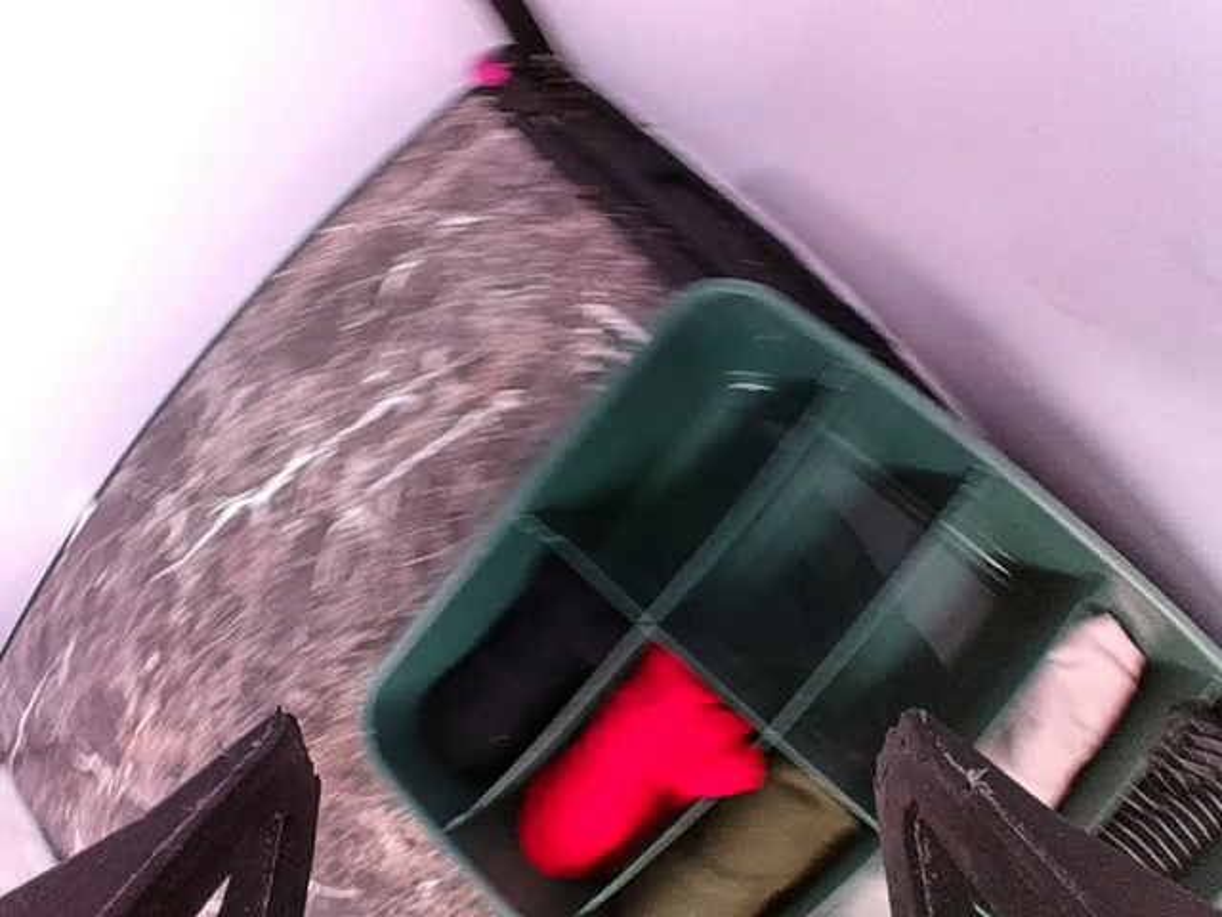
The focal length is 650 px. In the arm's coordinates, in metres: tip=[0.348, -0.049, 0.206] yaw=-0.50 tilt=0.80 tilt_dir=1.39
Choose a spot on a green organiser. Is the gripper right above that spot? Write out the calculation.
Green organiser: at (791, 524)
Spot straight below the gripper: (714, 718)
Offset right in the image ≈ 0.028 m
Offset up in the image ≈ 0.077 m
Image right, in the arm's axes = (cos(yaw), sin(yaw)) = (cos(-0.50), sin(-0.50)) = (0.878, -0.479)
Image up, in the arm's axes = (-sin(yaw), cos(yaw)) = (0.479, 0.878)
Move = offset right * image right + offset up * image up = 0.028 * (0.878, -0.479) + 0.077 * (0.479, 0.878) = (0.061, 0.054) m
Target = tip + move = (0.348, -0.049) + (0.061, 0.054) = (0.409, 0.005) m
Distance to move = sqrt(0.061^2 + 0.054^2) = 0.081 m
Lined up (within 0.02 m)? 0.081 >= 0.02, so no
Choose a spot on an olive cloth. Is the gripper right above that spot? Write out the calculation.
Olive cloth: at (766, 839)
Spot straight below the gripper: (714, 718)
Offset right in the image ≈ 0.017 m
Offset up in the image ≈ -0.049 m
Image right, in the arm's axes = (cos(yaw), sin(yaw)) = (cos(-0.50), sin(-0.50)) = (0.878, -0.479)
Image up, in the arm's axes = (-sin(yaw), cos(yaw)) = (0.479, 0.878)
Move = offset right * image right + offset up * image up = 0.017 * (0.878, -0.479) + (-0.049) * (0.479, 0.878) = (-0.009, -0.051) m
Target = tip + move = (0.348, -0.049) + (-0.009, -0.051) = (0.339, -0.100) m
Distance to move = sqrt((-0.009)^2 + (-0.051)^2) = 0.052 m
Lined up (within 0.02 m)? 0.052 >= 0.02, so no
